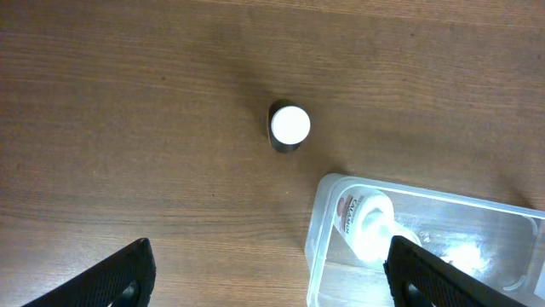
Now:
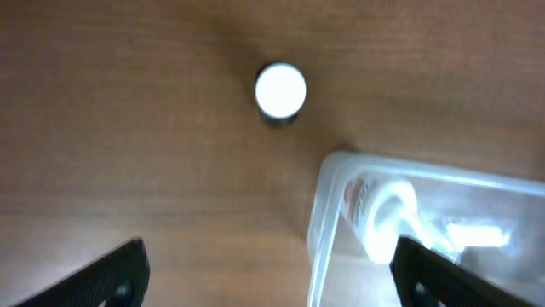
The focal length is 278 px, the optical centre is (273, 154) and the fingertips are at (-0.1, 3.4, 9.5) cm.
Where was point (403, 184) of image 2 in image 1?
[383, 198]
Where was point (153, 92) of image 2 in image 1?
[179, 119]
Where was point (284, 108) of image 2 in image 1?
[295, 138]
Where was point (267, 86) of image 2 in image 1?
[282, 121]
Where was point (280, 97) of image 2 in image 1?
[290, 128]
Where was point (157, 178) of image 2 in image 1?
[176, 192]
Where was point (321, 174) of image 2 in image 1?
[318, 191]
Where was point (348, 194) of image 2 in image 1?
[340, 208]
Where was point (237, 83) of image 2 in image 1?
[250, 115]
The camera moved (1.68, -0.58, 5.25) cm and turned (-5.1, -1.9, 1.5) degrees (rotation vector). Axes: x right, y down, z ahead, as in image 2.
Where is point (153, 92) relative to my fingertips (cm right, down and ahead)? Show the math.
Same point in image 1: (179, 119)
Lens distortion: small
Corrected for the turn = (179, 119) rotated by (5.1, 1.9, -1.5) degrees = (187, 96)
Disparity in x = 187 - 153 = 34 px
Pixels from centre = 187 - 273 = -86 px
Depth = (focal length * move right - pixels from centre * move ahead) / disparity = (278 * 1.68 - (-86) * 5.25) / 34 = (467.04 - (-451.5)) / 34 = 918.54 / 34 = 27.0 cm
Right of the camera = (x - centre x) * depth / focal length = (153 - 273) * 27.0 / 278 = -11.7 cm
Down from the camera = (y - centre y) * depth / focal length = (92 - 154) * 27.0 / 278 = -6.0 cm
Offset = (right, down, depth) - fingertips = (-11.7, -6.0, 27.0) - (-0.1, 3.4, 9.5) = (-11.6, -9.4, 17.5) cm
If I closed now, would that point be between the fingertips? no
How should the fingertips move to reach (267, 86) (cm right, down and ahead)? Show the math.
Same point in image 1: (282, 121)
Lens distortion: small
Corrected for the turn = (282, 121) rotated by (5.1, 1.9, -1.5) degrees = (290, 95)
Disparity in x = 290 - 267 = 23 px
Pixels from centre = 290 - 273 = 17 px
Depth = (focal length * move right - pixels from centre * move ahead) / disparity = (278 * 1.68 - 17 * 5.25) / 23 = (467.04 - 89.25) / 23 = 377.79 / 23 = 16.4 cm
Right of the camera = (x - centre x) * depth / focal length = (267 - 273) * 16.4 / 278 = -0.4 cm
Down from the camera = (y - centre y) * depth / focal length = (86 - 154) * 16.4 / 278 = -4.0 cm
Offset = (right, down, depth) - fingertips = (-0.4, -4.0, 16.4) - (-0.1, 3.4, 9.5) = (-0.3, -7.4, 6.9) cm
If I closed now, would that point be between the fingertips? no
